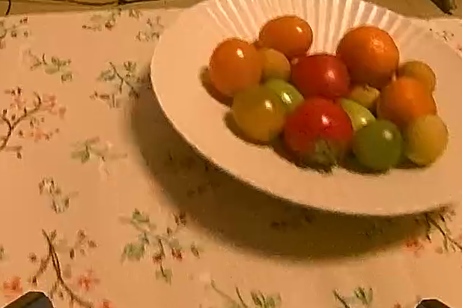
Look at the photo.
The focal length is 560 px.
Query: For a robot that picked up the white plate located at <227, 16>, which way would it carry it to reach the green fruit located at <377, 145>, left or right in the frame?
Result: right
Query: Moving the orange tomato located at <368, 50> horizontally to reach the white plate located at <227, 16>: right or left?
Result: left
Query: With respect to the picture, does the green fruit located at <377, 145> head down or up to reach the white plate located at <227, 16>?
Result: up
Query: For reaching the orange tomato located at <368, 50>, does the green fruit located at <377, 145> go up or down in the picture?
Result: up
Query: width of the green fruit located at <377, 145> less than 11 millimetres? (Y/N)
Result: N
